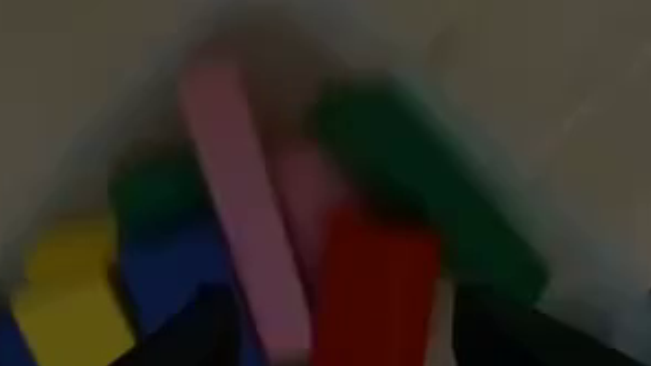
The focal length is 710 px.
Estimate the pink bar at (x=237, y=204)'s real width, not how big it looks in the image. Measure in centimetres. Number only.
=> 1.4
How far away from the viewer does the pink bar at (x=237, y=204) sit? Measure in centimetres. Number only.
=> 15.5
dist the red bar at (x=362, y=362) to the pink bar at (x=237, y=204)? Measure in centimetres. Number only.
=> 4.5
Give the true size of the pink bar at (x=237, y=204) along its longest axis. Measure in centimetres. Number only.
=> 7.2
